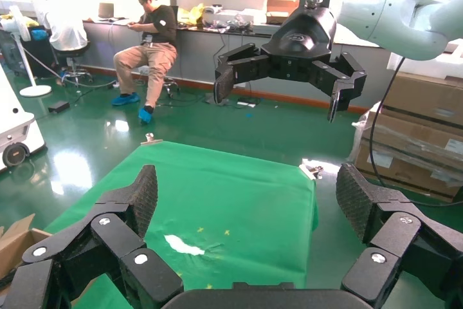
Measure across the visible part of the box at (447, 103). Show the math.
True size: about 29.0 cm
Edge pixels: (441, 129), (454, 80)
Size in pixels = sqrt((454 - 441)^2 + (129 - 80)^2) = 51 px
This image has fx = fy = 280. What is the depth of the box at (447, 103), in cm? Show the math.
Depth = focal length * true size / size in pixels = 280 * 29.0 / 51 = 159.2 cm
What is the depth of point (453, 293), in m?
0.09
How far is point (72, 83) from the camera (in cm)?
358.0
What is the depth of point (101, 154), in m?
2.28
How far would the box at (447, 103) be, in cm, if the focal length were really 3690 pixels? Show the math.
Depth = focal length * true size / size in pixels = 3690 * 29.0 / 51 = 2098.2 cm
